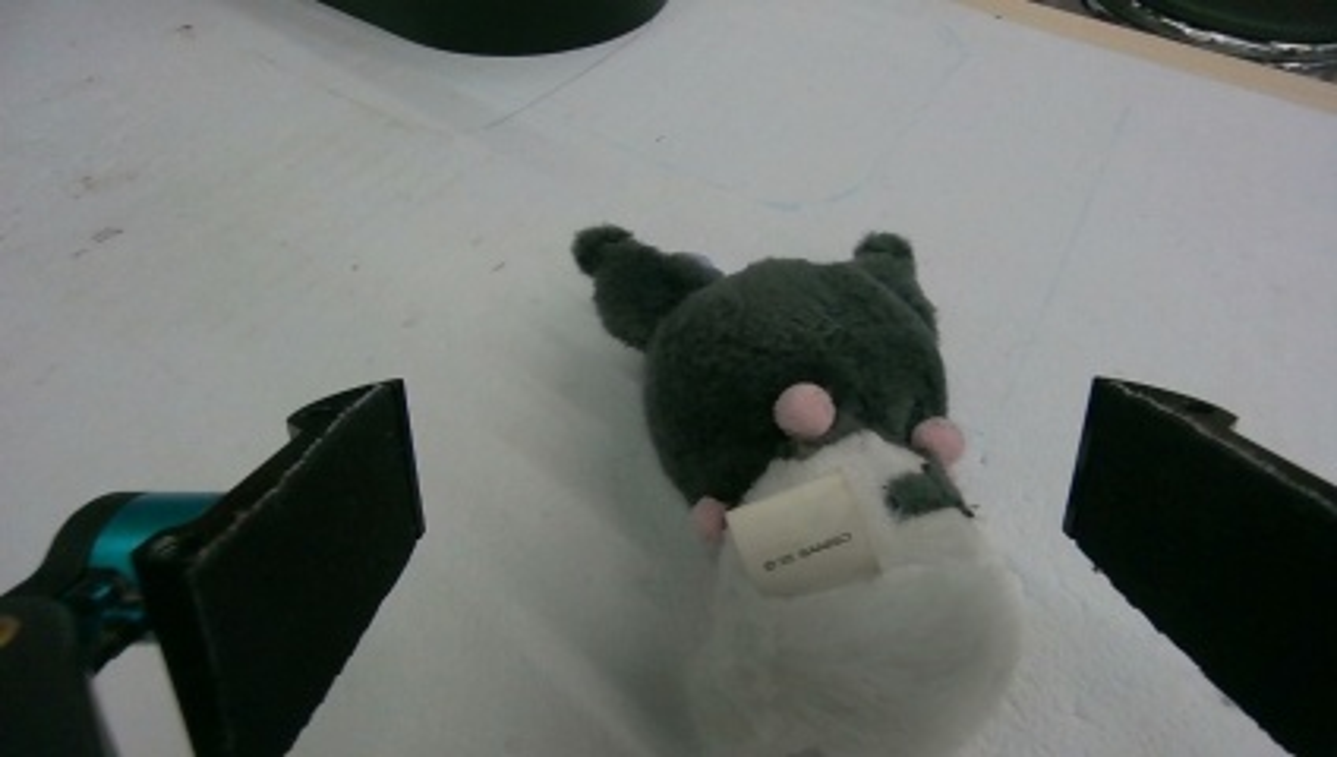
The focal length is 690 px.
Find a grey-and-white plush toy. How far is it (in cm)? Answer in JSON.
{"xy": [856, 670], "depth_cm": 9.5}
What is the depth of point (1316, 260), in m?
0.23
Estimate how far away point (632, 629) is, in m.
0.14
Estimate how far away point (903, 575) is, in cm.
9.8
